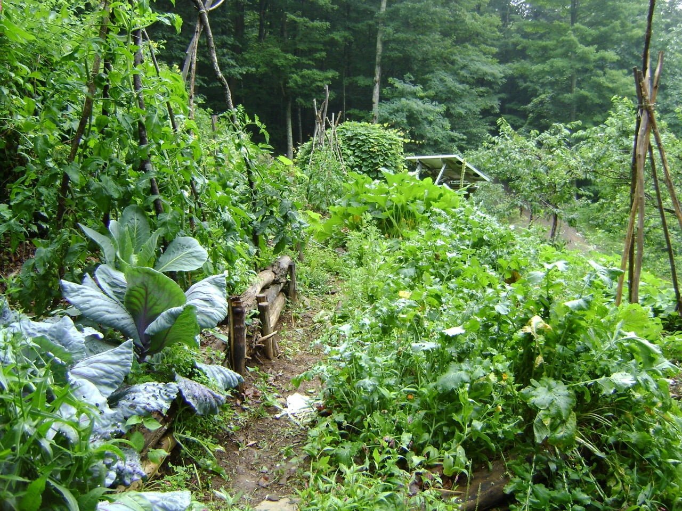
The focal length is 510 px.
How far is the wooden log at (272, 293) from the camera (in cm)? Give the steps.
Edge pixels: (284, 281), (269, 303)
Real size ≈ 19.9 cm
Size in pixels = sqrt((284 - 269)^2 + (303 - 281)^2) = 27 px
Distance from the camera = focal length * real size / size in pixels = 510 * 19.9 / 27 = 375.9 cm
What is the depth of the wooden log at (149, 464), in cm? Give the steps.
Edge pixels: (171, 433), (134, 490)
Real size ≈ 28.0 cm
Size in pixels = sqrt((171 - 134)^2 + (490 - 433)^2) = 68 px
Distance from the camera = focal length * real size / size in pixels = 510 * 28.0 / 68 = 210.0 cm
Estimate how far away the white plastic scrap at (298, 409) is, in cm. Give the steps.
Edge pixels: (274, 416), (315, 402)
Real size ≈ 23.8 cm
Size in pixels = sqrt((315 - 274)^2 + (416 - 402)^2) = 43 px
Distance from the camera = focal length * real size / size in pixels = 510 * 23.8 / 43 = 282.3 cm
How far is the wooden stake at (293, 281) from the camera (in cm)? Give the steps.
Edge pixels: (292, 261), (292, 302)
Real size ≈ 35.8 cm
Size in pixels = 302 - 261 = 41 px
Distance from the camera = focal length * real size / size in pixels = 510 * 35.8 / 41 = 445.3 cm
